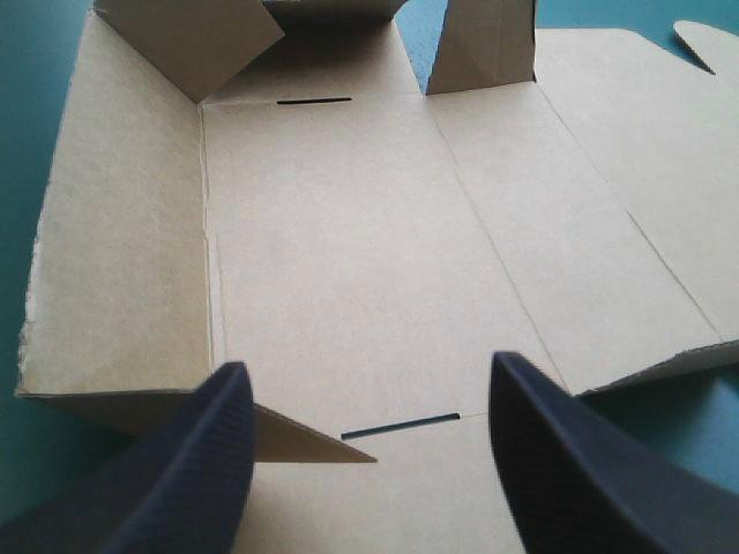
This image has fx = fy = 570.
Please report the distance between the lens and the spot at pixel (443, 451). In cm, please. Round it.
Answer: 28
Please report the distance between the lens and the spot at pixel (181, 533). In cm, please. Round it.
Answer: 8
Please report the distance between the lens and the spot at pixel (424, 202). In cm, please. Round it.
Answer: 39
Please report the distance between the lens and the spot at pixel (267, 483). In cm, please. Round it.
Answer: 26
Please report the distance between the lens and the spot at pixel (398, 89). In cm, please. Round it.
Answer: 49
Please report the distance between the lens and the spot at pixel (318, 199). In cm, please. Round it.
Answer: 39
